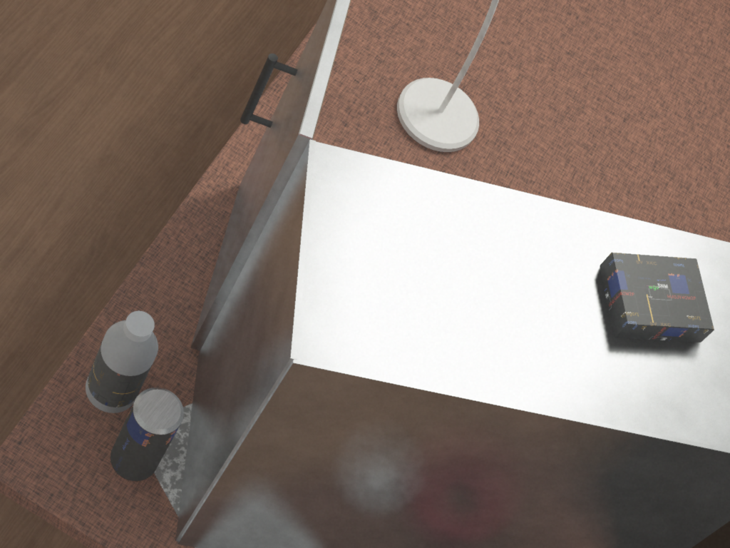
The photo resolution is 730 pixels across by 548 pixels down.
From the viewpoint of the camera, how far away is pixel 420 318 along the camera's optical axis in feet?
4.53

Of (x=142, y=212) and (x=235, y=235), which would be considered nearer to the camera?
(x=235, y=235)

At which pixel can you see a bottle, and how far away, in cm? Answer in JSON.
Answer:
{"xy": [122, 363], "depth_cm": 163.2}

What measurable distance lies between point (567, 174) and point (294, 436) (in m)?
0.82

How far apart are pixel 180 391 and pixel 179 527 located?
17.0 centimetres

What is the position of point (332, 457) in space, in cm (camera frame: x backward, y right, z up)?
(-146.8, -3.1, -17.3)

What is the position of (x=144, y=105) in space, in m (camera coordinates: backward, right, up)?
(-2.937, -0.418, 0.318)

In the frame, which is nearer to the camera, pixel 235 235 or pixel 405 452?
pixel 405 452

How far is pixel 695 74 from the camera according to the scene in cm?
230.0

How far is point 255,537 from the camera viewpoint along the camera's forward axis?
1.65m

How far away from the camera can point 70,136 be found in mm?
2849

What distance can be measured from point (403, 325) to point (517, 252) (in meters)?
0.15

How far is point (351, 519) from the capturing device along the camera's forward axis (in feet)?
5.23

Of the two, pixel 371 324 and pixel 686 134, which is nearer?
pixel 371 324

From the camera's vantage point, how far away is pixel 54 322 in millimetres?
2652

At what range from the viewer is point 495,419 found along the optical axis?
1.39m

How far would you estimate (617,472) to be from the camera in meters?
1.47

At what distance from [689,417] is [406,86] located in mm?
804
